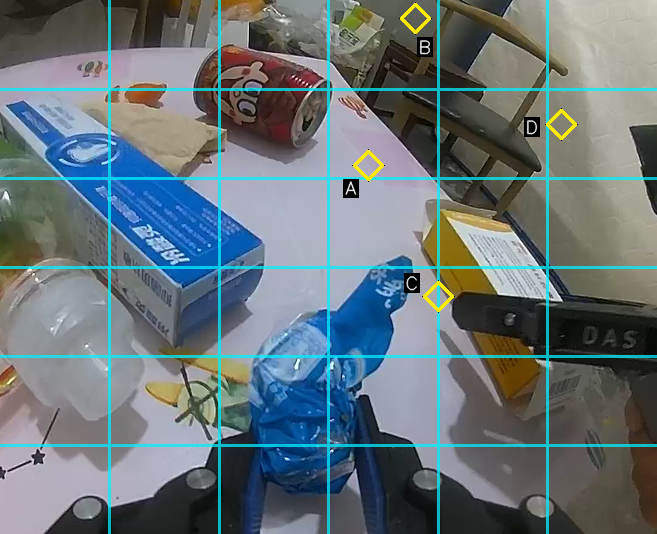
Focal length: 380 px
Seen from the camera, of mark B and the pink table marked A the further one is mark B.
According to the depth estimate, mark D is 1.231 m from the camera.
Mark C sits 0.215 m from the camera.
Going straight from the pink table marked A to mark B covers 1.597 m.
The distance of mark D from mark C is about 1.480 m.
